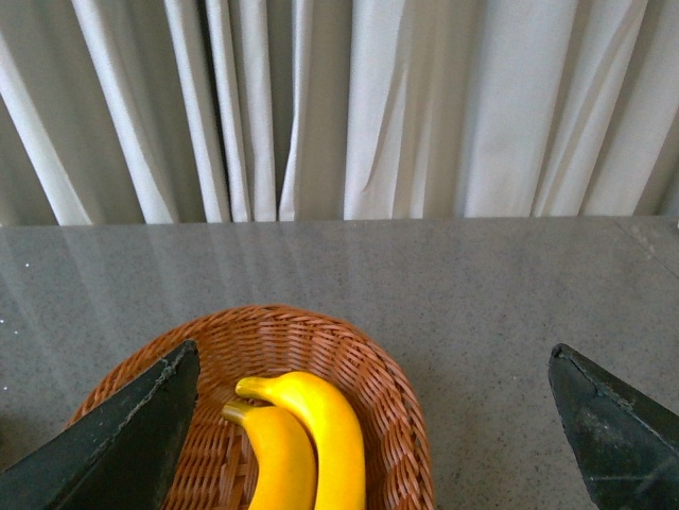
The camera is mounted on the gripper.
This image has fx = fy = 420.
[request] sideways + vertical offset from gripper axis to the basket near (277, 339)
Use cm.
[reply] It's 6.4 cm to the left and 17.9 cm down in the gripper's frame.
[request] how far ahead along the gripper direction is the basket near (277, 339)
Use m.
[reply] That'd be 0.213 m.
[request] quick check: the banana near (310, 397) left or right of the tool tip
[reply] Left!
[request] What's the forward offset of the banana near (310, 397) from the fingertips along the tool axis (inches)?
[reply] Something like 5.8 in.
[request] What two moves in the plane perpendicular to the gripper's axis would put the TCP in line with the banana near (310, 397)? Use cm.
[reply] The alignment correction needed for the banana near (310, 397) in the gripper frame is 3.1 cm to the left and 18.0 cm down.
